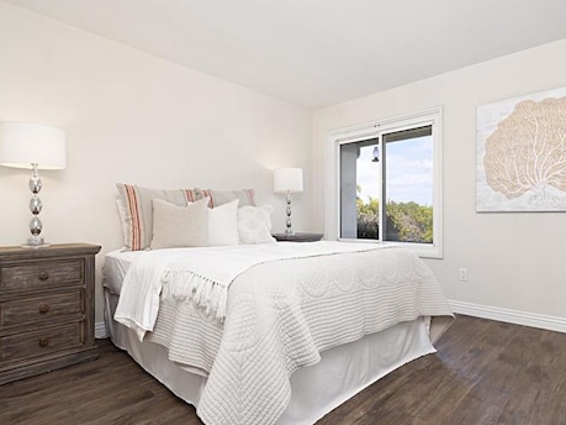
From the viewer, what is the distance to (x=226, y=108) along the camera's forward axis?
402cm

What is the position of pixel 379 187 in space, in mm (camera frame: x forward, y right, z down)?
(4388, 1220, -316)

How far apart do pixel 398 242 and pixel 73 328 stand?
3269 millimetres

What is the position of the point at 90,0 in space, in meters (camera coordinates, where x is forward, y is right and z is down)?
(2.62, -1.32, -1.47)

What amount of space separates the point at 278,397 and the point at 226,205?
6.71 feet

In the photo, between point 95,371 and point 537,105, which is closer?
point 95,371

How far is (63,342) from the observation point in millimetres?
2437

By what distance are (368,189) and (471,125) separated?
4.92ft

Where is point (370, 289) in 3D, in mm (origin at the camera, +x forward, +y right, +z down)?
(2000, 506, 441)

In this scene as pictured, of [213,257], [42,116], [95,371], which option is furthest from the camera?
[42,116]

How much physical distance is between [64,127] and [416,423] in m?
3.12

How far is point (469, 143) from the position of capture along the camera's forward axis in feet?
11.2

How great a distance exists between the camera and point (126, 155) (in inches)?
128

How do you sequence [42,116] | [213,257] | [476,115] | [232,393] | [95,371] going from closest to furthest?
[232,393] < [213,257] < [95,371] < [42,116] < [476,115]

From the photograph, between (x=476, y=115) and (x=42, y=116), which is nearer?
(x=42, y=116)

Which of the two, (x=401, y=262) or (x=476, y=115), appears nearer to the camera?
(x=401, y=262)

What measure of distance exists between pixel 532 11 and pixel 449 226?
1963mm

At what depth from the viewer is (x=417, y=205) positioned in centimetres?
398

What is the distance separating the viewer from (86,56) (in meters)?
3.05

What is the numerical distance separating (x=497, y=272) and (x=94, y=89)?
390 centimetres

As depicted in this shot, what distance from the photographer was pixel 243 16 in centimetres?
273

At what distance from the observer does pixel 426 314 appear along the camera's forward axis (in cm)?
233

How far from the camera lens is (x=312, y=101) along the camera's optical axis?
185 inches
